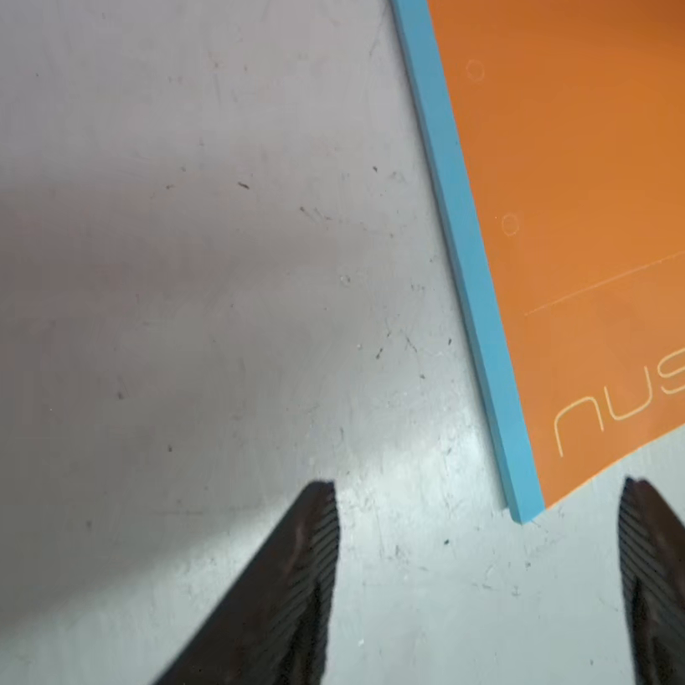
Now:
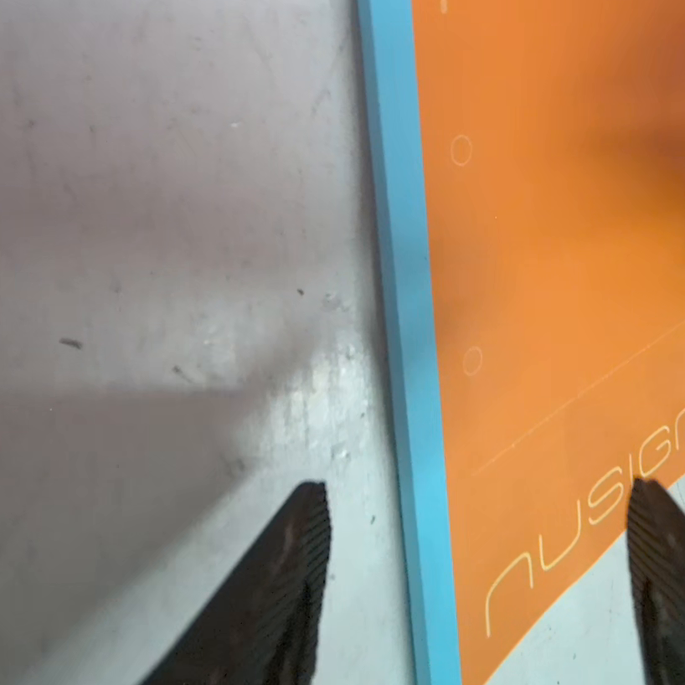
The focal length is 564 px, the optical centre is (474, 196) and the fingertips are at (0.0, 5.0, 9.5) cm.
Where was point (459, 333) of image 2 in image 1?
[494, 203]
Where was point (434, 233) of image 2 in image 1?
[462, 127]
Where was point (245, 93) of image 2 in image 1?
[326, 44]
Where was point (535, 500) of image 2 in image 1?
[594, 357]
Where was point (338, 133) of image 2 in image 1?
[390, 66]
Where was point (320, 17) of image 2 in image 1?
out of view
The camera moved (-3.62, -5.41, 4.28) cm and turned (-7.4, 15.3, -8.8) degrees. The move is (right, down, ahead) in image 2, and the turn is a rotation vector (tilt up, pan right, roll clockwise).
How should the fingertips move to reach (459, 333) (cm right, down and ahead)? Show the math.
Match in image 1: (494, 203)
Lens distortion: small
Corrected for the turn = (494, 203) rotated by (7.4, -15.3, 8.8) degrees = (345, 120)
Shift in y = 120 - 333 = -213 px
Pixels from centre = 120 - 196 = -76 px
Depth = (focal length * move down - pixels from centre * move ahead) / shift = (564 * (-5.41) - (-76) * 4.28) / (-213) = (-3051.24 - (-325.28)) / (-213) = -2725.96 / (-213) = 12.8 cm
Right of the camera ≈ -0.3 cm
Down from the camera ≈ 2.9 cm
Offset = (right, down, depth) - fingertips = (-0.3, 2.9, 12.8) - (0.0, 5.0, 9.5) = (-0.3, -2.1, 3.3) cm
Between the fingers? no
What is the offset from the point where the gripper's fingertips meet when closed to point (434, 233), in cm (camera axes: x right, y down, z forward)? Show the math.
Match in image 1: (462, 127)
Lens distortion: small
Corrected for the turn = (462, 127) rotated by (7.4, -15.3, 8.8) degrees = (322, 34)
Shift in y = 34 - 233 = -199 px
Pixels from centre = 34 - 196 = -162 px
Depth = (focal length * move down - pixels from centre * move ahead) / shift = (564 * (-5.41) - (-162) * 4.28) / (-199) = (-3051.24 - (-693.36)) / (-199) = -2357.88 / (-199) = 11.8 cm
Right of the camera = (x - centre x) * depth / focal length = (434 - 474) * 11.8 / 564 = -0.8 cm
Down from the camera = (y - centre y) * depth / focal length = (233 - 196) * 11.8 / 564 = 0.8 cm
Offset = (right, down, depth) - fingertips = (-0.8, 0.8, 11.8) - (0.0, 5.0, 9.5) = (-0.8, -4.2, 2.3) cm
Between the fingers? no
